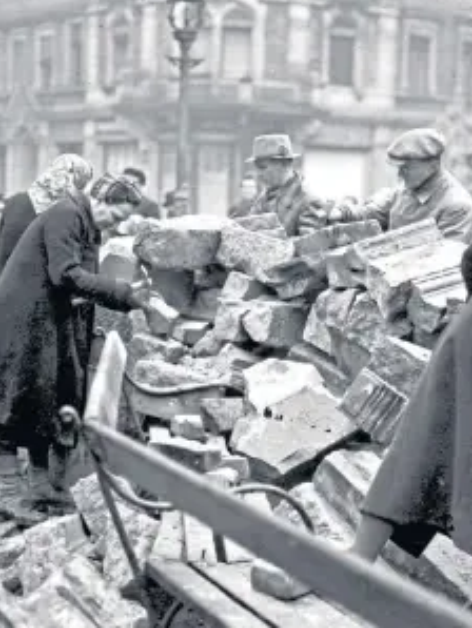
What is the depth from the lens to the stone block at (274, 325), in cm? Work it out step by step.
Opposite edges: (241, 322), (305, 322)
True span across the view ~ 38.7 cm
Apparent span = 305 - 241 = 64 px
Focal length ~ 1360 px
Distance = focal length * true span / apparent span = 1360 * 38.7 / 64 = 822.4 cm
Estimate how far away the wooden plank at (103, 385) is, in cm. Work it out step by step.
Opposite edges: (115, 330), (102, 424)
True span across the view ~ 31.4 cm
Apparent span = sqrt((115 - 102)**2 + (424 - 330)**2) = 95 px
Distance = focal length * true span / apparent span = 1360 * 31.4 / 95 = 449.5 cm
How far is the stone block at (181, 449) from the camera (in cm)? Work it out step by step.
Opposite edges: (148, 441), (222, 460)
True span across the view ~ 36.8 cm
Apparent span = sqrt((222 - 148)**2 + (460 - 441)**2) = 76 px
Distance = focal length * true span / apparent span = 1360 * 36.8 / 76 = 658.5 cm
